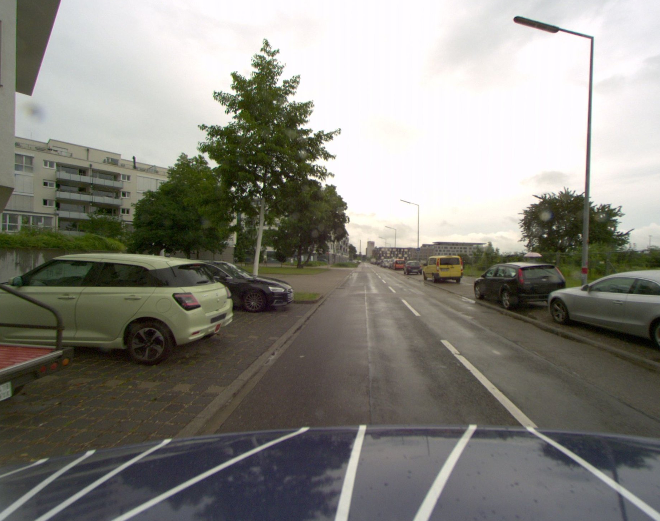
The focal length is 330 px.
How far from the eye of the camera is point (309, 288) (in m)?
18.1

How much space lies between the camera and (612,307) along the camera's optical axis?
19.4 feet

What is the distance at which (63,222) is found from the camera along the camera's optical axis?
57.0 metres

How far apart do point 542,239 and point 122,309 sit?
49.8 metres

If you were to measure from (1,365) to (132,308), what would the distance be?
4.27 ft

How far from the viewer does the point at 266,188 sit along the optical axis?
39.2ft

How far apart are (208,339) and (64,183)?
6208 cm

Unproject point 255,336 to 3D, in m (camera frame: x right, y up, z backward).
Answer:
(-1.55, -1.63, -7.19)

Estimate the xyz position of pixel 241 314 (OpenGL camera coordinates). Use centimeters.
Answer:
(-242, -153, -941)

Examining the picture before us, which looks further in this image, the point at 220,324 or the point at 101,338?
the point at 220,324

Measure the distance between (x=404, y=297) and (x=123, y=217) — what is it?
5551cm

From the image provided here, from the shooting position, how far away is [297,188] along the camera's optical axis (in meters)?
13.2

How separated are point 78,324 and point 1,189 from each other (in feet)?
39.9

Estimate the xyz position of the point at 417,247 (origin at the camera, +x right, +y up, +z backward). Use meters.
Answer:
(10.90, 1.57, -39.11)

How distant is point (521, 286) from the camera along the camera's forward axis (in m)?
9.55

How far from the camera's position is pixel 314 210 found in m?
11.9

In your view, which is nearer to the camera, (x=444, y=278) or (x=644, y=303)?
(x=644, y=303)

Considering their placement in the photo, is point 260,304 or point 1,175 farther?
point 1,175

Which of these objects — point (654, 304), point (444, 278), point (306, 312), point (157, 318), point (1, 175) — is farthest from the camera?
point (444, 278)

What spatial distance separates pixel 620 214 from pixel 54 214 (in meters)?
77.6

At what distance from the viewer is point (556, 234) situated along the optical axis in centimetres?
4080

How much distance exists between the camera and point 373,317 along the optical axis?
357 inches

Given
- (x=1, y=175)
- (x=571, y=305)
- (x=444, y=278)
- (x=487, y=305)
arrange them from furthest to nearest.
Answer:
(x=444, y=278) → (x=1, y=175) → (x=487, y=305) → (x=571, y=305)
